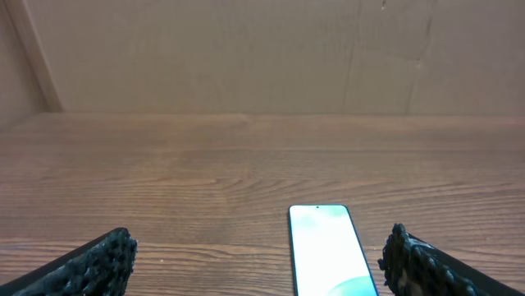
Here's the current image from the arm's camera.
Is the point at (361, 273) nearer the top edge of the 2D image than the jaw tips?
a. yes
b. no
b.
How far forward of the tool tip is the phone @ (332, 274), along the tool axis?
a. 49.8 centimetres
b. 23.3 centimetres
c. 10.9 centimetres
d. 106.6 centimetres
c.
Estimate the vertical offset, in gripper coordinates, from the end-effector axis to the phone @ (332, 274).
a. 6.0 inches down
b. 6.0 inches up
a.
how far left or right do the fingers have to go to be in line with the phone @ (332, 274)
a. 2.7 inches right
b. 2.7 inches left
a.
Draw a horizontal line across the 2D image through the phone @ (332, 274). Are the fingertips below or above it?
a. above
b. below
a.
